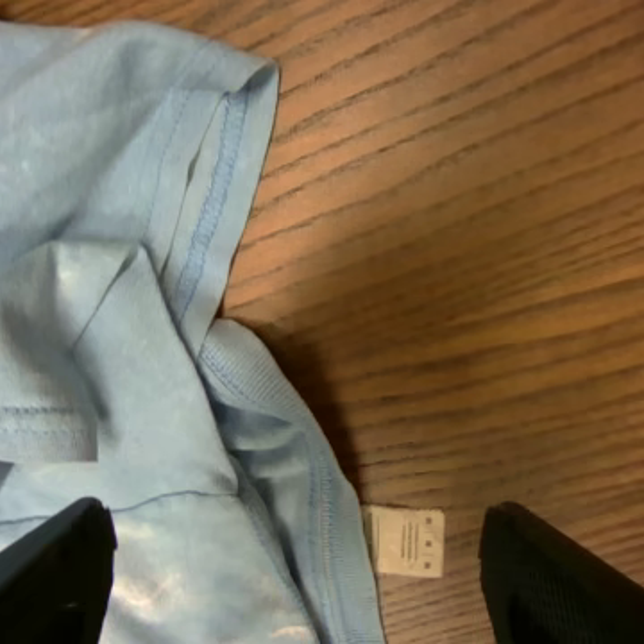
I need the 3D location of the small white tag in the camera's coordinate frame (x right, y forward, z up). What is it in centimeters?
3.8, 20.4, -7.4
